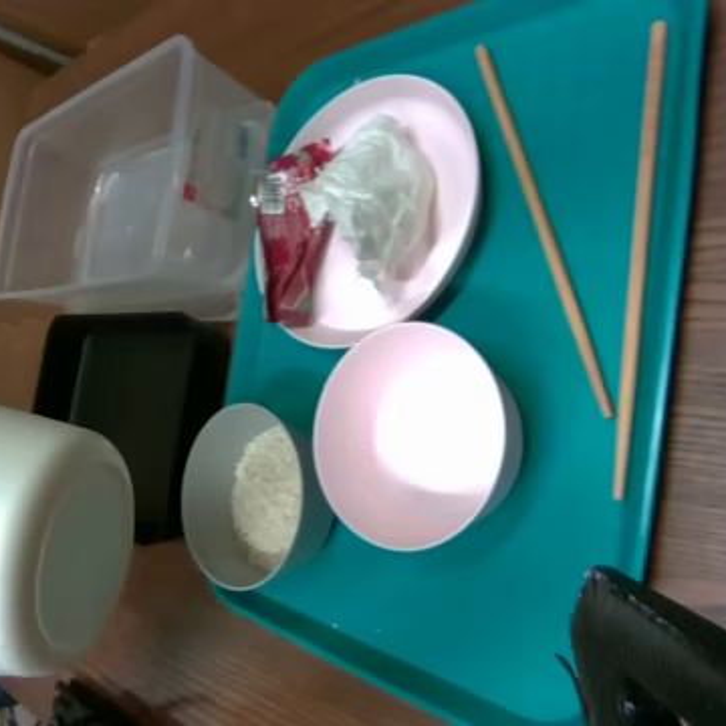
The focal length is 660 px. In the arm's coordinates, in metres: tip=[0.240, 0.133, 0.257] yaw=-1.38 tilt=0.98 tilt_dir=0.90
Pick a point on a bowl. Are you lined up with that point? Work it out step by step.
Bowl: pixel (243, 420)
Spot straight below the gripper: (705, 557)
Offset right in the image ~ -0.263 m
Offset up in the image ~ 0.087 m
Image right, in the arm's axes = (cos(yaw), sin(yaw)) = (cos(-1.38), sin(-1.38)) = (0.190, -0.982)
Image up, in the arm's axes = (-sin(yaw), cos(yaw)) = (0.982, 0.190)
Move = offset right * image right + offset up * image up = -0.263 * (0.190, -0.982) + 0.087 * (0.982, 0.190) = (0.035, 0.275) m
New position = tip + move = (0.240, 0.133) + (0.035, 0.275) = (0.275, 0.408) m
Distance to move = sqrt(0.035**2 + 0.275**2) = 0.277 m
Lined up (within 0.02 m)? 0.277 >= 0.02, so no
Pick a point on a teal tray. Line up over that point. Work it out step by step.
Teal tray: pixel (438, 622)
Spot straight below the gripper: (705, 557)
Offset right in the image ~ -0.134 m
Offset up in the image ~ -0.038 m
Image right, in the arm's axes = (cos(yaw), sin(yaw)) = (cos(-1.38), sin(-1.38)) = (0.190, -0.982)
Image up, in the arm's axes = (-sin(yaw), cos(yaw)) = (0.982, 0.190)
Move = offset right * image right + offset up * image up = -0.134 * (0.190, -0.982) + (-0.038) * (0.982, 0.190) = (-0.063, 0.124) m
New position = tip + move = (0.240, 0.133) + (-0.063, 0.124) = (0.177, 0.257) m
Distance to move = sqrt((-0.063)**2 + 0.124**2) = 0.139 m
Lined up to begin with (within 0.02 m)? 0.139 >= 0.02, so no
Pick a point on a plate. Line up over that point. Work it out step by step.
Plate: pixel (357, 309)
Spot straight below the gripper: (705, 557)
Offset right in the image ~ -0.179 m
Offset up in the image ~ 0.155 m
Image right, in the arm's axes = (cos(yaw), sin(yaw)) = (cos(-1.38), sin(-1.38)) = (0.190, -0.982)
Image up, in the arm's axes = (-sin(yaw), cos(yaw)) = (0.982, 0.190)
Move = offset right * image right + offset up * image up = -0.179 * (0.190, -0.982) + 0.155 * (0.982, 0.190) = (0.118, 0.205) m
New position = tip + move = (0.240, 0.133) + (0.118, 0.205) = (0.358, 0.338) m
Distance to move = sqrt(0.118**2 + 0.205**2) = 0.237 m
Lined up to begin with (within 0.02 m)? 0.237 >= 0.02, so no
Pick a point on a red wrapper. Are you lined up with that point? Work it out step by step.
Red wrapper: pixel (295, 238)
Spot straight below the gripper: (705, 557)
Offset right in the image ~ -0.217 m
Offset up in the image ~ 0.211 m
Image right, in the arm's axes = (cos(yaw), sin(yaw)) = (cos(-1.38), sin(-1.38)) = (0.190, -0.982)
Image up, in the arm's axes = (-sin(yaw), cos(yaw)) = (0.982, 0.190)
Move = offset right * image right + offset up * image up = -0.217 * (0.190, -0.982) + 0.211 * (0.982, 0.190) = (0.166, 0.253) m
New position = tip + move = (0.240, 0.133) + (0.166, 0.253) = (0.406, 0.386) m
Distance to move = sqrt(0.166**2 + 0.253**2) = 0.303 m
Lined up (within 0.02 m)? 0.303 >= 0.02, so no
